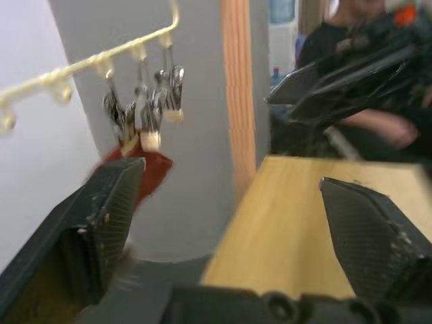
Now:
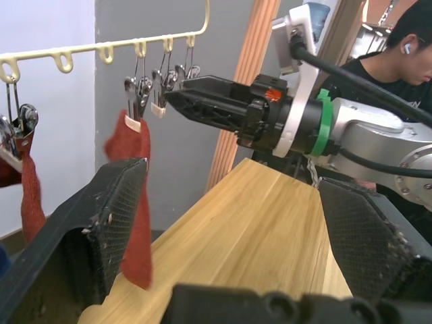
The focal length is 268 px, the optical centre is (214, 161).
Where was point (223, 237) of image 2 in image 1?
[274, 252]
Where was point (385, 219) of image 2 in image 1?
on the gripper
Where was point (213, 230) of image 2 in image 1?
[260, 247]
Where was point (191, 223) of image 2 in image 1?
[233, 247]
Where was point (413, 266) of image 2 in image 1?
on the gripper
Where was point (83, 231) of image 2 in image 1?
on the gripper
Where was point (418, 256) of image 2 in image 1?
on the gripper
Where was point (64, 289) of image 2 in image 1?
on the gripper
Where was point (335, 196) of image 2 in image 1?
on the gripper
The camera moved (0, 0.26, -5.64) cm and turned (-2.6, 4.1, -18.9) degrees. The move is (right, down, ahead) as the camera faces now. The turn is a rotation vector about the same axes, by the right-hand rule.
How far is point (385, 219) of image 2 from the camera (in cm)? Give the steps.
In image 1: it moves with the camera, so can't triangulate
Depth ≈ 7.0 cm
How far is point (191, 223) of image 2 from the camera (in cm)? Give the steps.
In image 1: (233, 247)
Lens distortion: small
Corrected for the turn = (233, 247) rotated by (2.6, -4.1, 18.9) degrees = (187, 232)
Disparity in y = 232 - 223 = 9 px, too small to triangulate
Depth ≈ 47.9 cm
